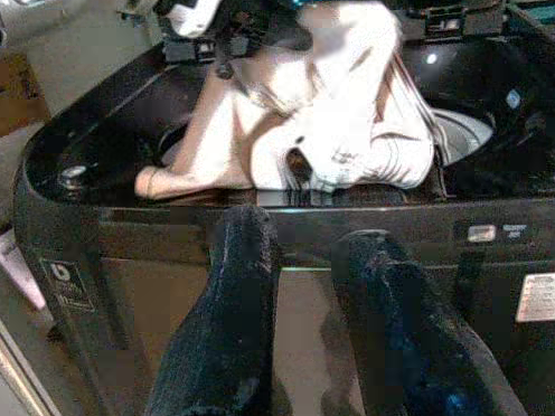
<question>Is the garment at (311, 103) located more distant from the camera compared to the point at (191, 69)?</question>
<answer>No</answer>
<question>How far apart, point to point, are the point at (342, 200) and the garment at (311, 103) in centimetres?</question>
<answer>About 9.0 cm</answer>
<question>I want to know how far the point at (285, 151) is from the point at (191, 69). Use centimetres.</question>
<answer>About 37.2 cm</answer>
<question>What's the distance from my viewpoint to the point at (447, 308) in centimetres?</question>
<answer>About 7.2 cm</answer>
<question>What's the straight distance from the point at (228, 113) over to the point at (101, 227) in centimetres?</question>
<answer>About 15.2 cm</answer>
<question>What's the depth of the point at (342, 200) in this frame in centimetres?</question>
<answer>About 36.8 cm</answer>
